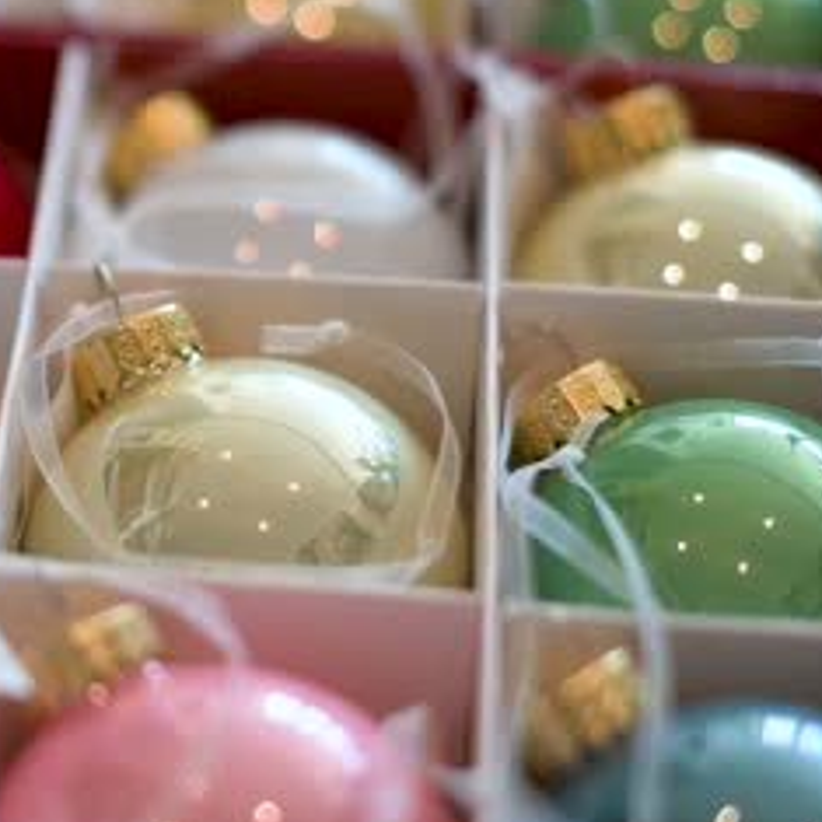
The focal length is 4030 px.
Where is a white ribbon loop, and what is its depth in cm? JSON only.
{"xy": [271, 344], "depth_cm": 61.9}
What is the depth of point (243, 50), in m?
0.687
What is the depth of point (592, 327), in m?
0.618
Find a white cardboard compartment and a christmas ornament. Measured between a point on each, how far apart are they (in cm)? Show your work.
White cardboard compartment: at (267, 610), depth ≈ 56.9 cm
Christmas ornament: at (236, 463), depth ≈ 57.4 cm
Offset across the image ≈ 2.1 cm
Depth offset = 57.4 - 56.9 = 0.5 cm
Distance = √(offset across the image² + depth offset²) = √(2.1² + 0.5²) = 2.2 cm
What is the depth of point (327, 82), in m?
0.686
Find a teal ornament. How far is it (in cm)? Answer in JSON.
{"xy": [729, 515], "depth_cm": 57.1}
